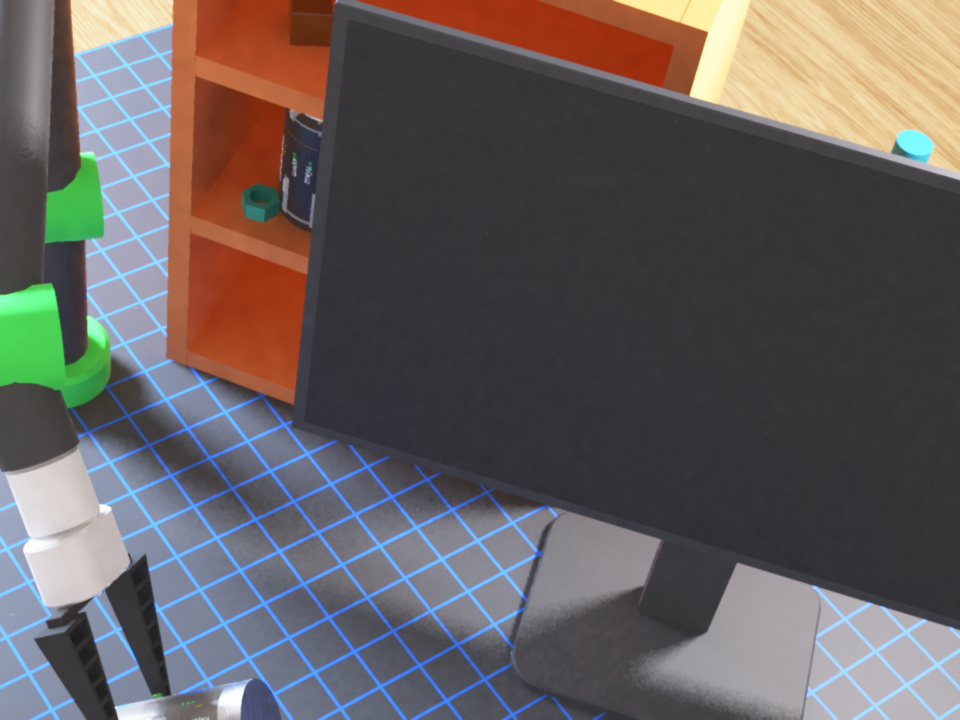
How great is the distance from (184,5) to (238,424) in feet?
1.225

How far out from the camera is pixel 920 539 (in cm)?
120.2

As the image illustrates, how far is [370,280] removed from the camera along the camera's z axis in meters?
1.163

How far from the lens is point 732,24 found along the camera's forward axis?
4.244ft

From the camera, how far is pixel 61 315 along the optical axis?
1.360 meters

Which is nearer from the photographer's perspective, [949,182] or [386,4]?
[949,182]

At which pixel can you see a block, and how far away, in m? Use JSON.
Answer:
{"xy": [310, 22], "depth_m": 1.236}

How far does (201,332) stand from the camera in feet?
4.823

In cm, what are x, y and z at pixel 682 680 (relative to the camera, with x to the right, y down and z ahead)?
(15.0, 23.8, 132.2)

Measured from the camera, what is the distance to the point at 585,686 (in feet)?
4.286

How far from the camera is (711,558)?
1290 mm

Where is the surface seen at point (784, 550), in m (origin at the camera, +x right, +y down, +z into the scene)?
(0.213, 0.133, 1.247)

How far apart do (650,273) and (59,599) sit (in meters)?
0.402

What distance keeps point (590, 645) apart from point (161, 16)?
6.877 ft

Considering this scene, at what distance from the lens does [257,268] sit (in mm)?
1527

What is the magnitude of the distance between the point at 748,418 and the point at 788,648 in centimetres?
27.1

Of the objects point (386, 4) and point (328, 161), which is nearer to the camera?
point (328, 161)

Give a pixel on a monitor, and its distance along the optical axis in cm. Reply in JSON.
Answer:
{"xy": [641, 355], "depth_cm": 114.7}

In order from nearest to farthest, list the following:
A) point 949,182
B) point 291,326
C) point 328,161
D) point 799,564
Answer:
point 949,182
point 328,161
point 799,564
point 291,326
